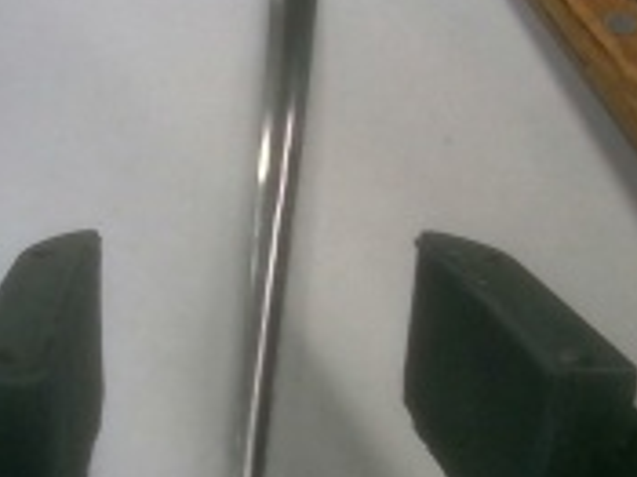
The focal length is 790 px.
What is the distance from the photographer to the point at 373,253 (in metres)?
0.152

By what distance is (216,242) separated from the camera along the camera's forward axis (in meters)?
0.151

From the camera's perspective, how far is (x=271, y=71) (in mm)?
166

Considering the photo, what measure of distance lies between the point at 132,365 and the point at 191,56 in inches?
2.73

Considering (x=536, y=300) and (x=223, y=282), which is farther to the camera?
(x=223, y=282)

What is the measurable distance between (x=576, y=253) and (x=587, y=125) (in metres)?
0.028

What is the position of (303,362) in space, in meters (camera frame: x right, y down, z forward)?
(-0.003, 0.022, 0.142)

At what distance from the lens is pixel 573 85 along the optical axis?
0.557 ft

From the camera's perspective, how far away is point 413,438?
0.138m

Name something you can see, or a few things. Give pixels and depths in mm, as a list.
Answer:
- spoon (271,274): 148 mm

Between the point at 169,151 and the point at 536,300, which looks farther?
the point at 169,151

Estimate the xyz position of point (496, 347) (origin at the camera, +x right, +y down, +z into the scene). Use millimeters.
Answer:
(17, 11, 81)

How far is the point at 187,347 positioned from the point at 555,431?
82mm

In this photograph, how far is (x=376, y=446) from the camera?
0.137 metres

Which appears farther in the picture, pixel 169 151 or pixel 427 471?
pixel 169 151

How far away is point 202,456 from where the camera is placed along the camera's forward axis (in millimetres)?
134

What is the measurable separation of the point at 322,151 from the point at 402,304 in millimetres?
35

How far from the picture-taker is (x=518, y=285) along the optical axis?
0.288 feet
